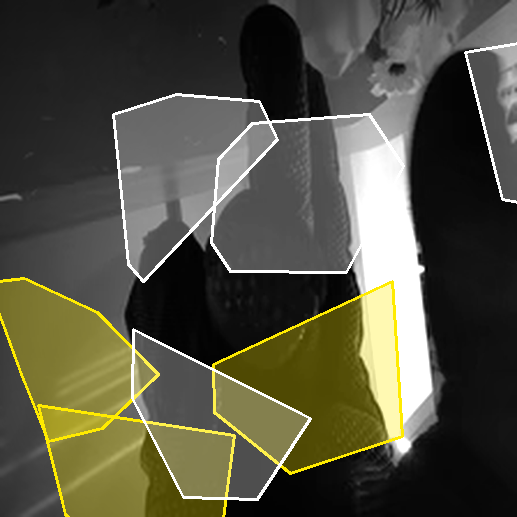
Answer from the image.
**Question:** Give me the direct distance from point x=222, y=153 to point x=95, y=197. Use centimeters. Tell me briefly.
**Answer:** The distance is about 13.3 cm.

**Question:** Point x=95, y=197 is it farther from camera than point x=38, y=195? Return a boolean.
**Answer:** true

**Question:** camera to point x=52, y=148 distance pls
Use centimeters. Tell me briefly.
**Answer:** About 17.2 cm.

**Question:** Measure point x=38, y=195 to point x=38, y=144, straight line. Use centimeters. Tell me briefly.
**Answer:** That's roughly 7.0 cm.

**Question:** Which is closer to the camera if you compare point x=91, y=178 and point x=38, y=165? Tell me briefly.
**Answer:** Point x=38, y=165, by the look of it.

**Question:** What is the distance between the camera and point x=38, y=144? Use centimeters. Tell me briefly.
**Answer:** 16.2 cm.

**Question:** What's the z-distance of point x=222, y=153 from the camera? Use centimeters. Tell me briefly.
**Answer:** I'd say 29.3 cm.

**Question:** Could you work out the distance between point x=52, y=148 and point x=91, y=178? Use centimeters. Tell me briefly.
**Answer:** Straight line: 5.5 cm.

